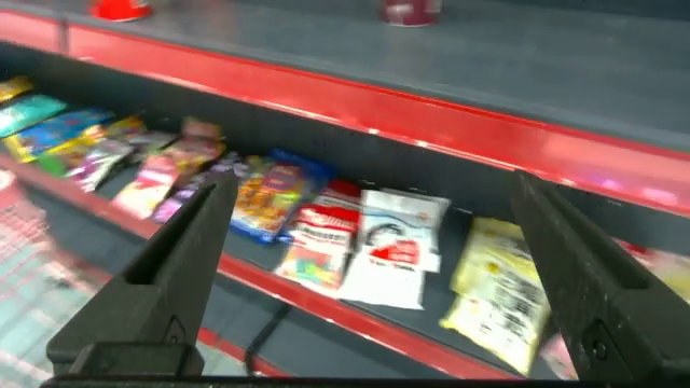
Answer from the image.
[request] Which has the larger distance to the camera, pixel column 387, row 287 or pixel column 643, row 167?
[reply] pixel column 387, row 287
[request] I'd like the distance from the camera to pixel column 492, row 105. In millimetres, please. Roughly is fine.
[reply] 278
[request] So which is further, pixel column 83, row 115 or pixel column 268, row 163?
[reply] pixel column 83, row 115
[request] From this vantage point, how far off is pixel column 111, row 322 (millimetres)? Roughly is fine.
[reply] 68
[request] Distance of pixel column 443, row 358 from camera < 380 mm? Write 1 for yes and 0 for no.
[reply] 0
